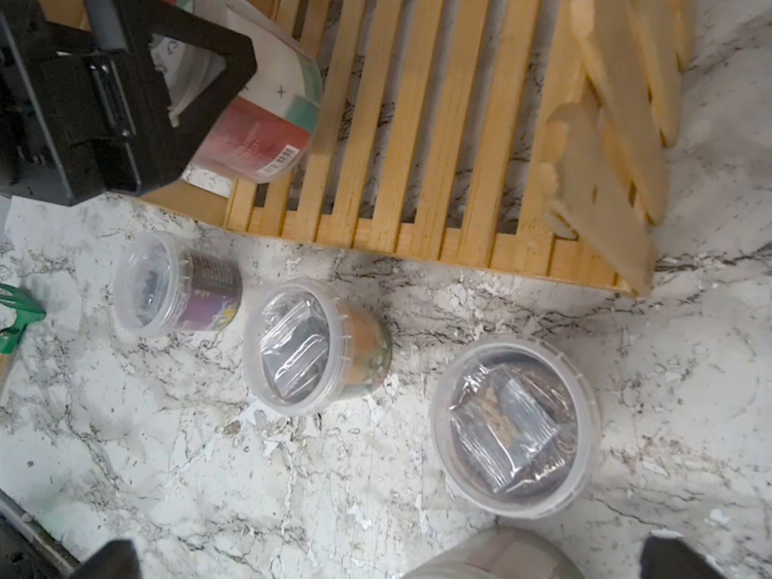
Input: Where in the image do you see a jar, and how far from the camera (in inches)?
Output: (266, 108), 10.6 inches
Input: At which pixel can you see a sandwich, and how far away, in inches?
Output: No sandwich in view, so I can't say.
